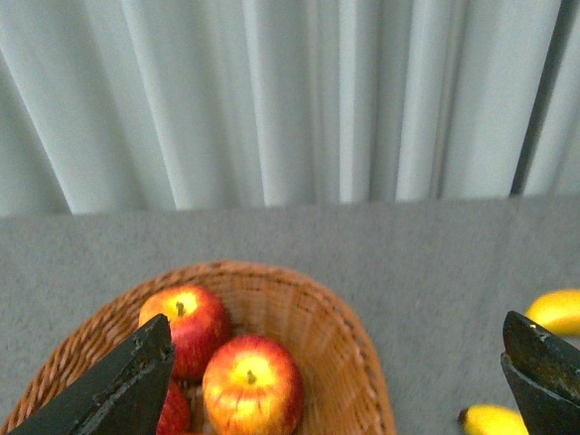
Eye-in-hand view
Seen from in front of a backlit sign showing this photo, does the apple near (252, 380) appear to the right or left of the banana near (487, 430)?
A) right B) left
B
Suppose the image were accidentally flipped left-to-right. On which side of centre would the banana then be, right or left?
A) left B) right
A
